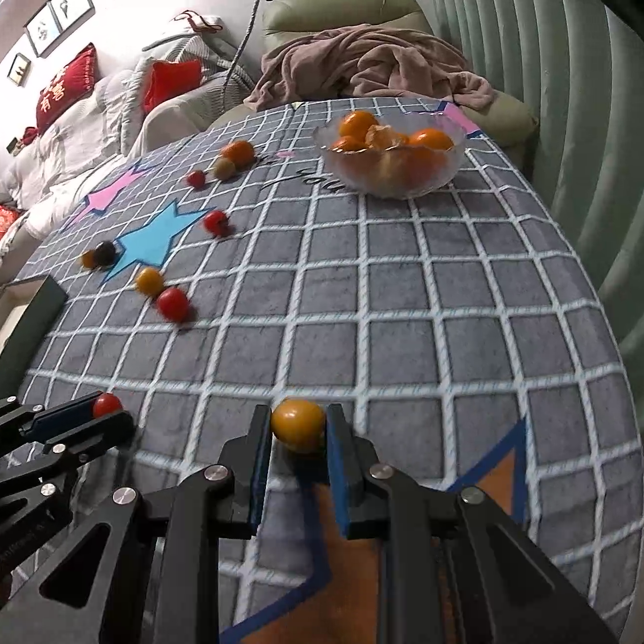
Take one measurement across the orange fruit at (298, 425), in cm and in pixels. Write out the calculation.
Real size ~ 2.2 cm
Edges: (297, 454), (299, 398)
Apparent size = sqrt((299 - 297)**2 + (454 - 398)**2) = 56 px
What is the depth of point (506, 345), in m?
0.127
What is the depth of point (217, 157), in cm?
36.7
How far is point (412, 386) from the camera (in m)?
0.130
